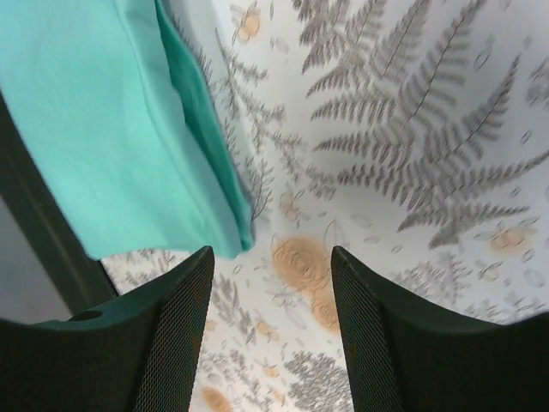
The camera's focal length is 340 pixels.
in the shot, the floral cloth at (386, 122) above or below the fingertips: above
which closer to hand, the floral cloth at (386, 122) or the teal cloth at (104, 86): the floral cloth
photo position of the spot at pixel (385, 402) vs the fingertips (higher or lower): lower
